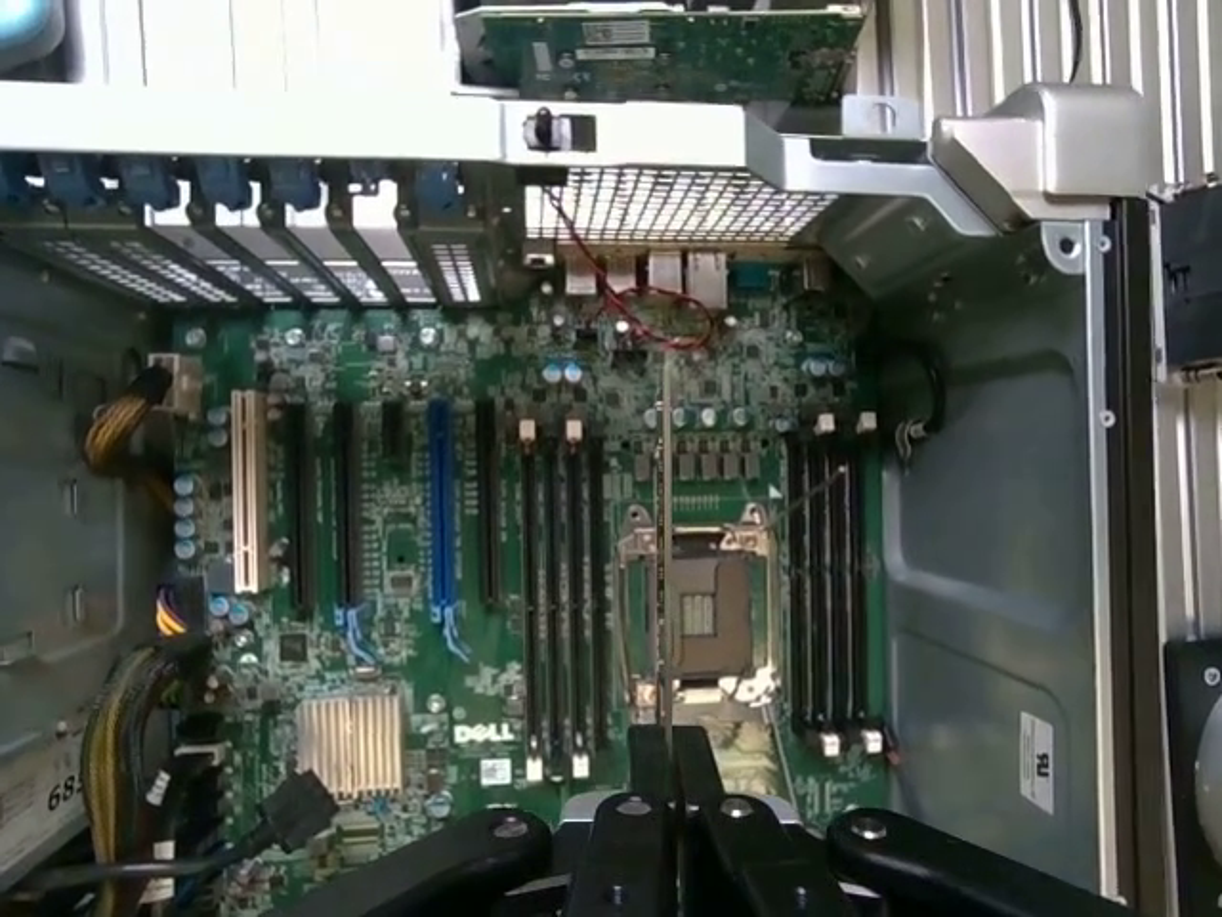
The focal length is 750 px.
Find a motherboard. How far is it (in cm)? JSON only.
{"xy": [430, 539], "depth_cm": 33.5}
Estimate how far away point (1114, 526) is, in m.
0.212
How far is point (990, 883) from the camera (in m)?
0.082
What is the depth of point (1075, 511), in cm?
22.9
